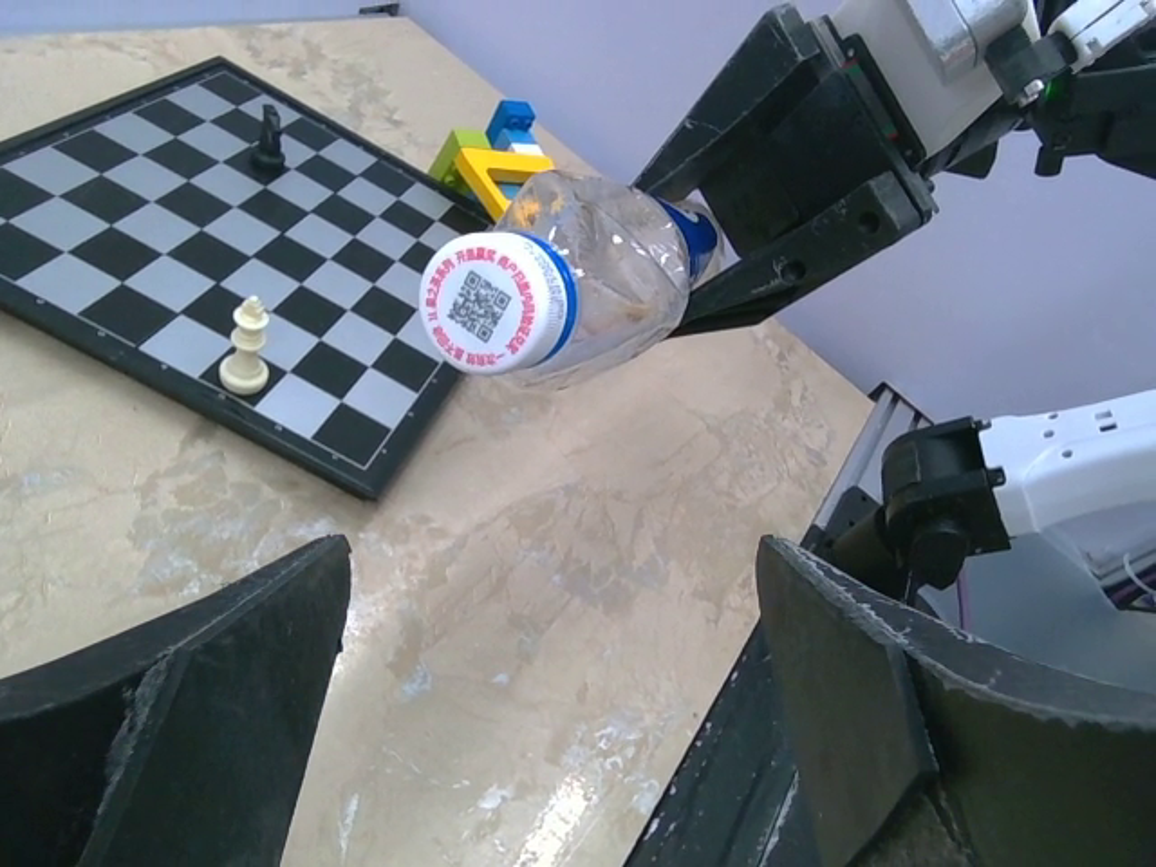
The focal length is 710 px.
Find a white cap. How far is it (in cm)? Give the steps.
Location: (495, 302)
Endpoints: (422, 316), (572, 286)
Apparent size = √((572 - 422)² + (316 - 286)²) = 153 px
Physical size ≈ 3.2 cm
Depth = focal length × physical size / apparent size = 710 × 3.2 / 153 = 14.8 cm
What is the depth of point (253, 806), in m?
0.105
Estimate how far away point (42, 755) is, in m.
0.065
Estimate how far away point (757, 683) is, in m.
0.455
